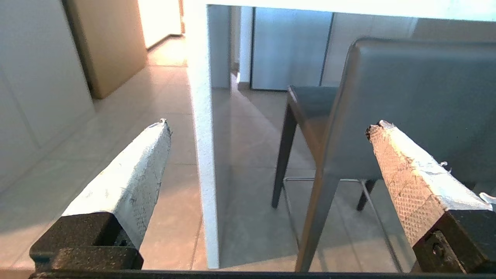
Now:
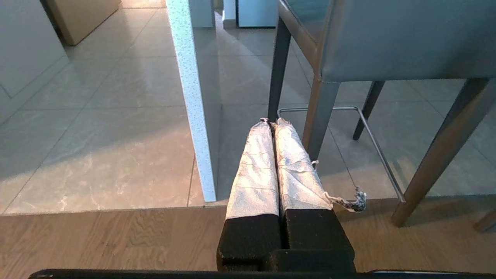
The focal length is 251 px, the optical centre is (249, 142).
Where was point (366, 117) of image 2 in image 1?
[369, 191]
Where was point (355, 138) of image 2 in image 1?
[358, 209]
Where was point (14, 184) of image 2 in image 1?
[27, 235]
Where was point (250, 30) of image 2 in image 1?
[262, 92]
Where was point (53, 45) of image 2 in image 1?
[84, 100]
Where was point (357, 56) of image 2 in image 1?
[353, 163]
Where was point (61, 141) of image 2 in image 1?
[77, 193]
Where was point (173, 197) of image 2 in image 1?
[177, 261]
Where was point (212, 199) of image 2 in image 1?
[215, 266]
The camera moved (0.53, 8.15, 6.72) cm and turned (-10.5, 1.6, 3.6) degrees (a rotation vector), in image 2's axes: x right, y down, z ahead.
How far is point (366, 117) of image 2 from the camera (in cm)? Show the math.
Same point in image 1: (369, 191)
Lens distortion: small
Corrected for the turn = (369, 191) rotated by (10.5, -1.6, -3.6) degrees = (360, 137)
Parallax in y = 137 − 117 = 20 px
Pixels from centre = 137 − 142 = -5 px
Depth = (focal length × move down − pixels from centre × move ahead) / parallax = (251 × 8.15 − (-5) × 6.72) / 20 = (2045.65 − (-33.6)) / 20 = 2079.25 / 20 = 104.0 cm
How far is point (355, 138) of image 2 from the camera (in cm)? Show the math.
Same point in image 1: (358, 209)
Lens distortion: small
Corrected for the turn = (358, 209) rotated by (10.5, -1.6, -3.6) degrees = (349, 155)
Parallax in y = 155 − 138 = 17 px
Pixels from centre = 155 − 142 = 13 px
Depth = (focal length × move down − pixels from centre × move ahead) / parallax = (251 × 8.15 − 13 × 6.72) / 17 = (2045.65 − 87.36) / 17 = 1958.29 / 17 = 115.2 cm
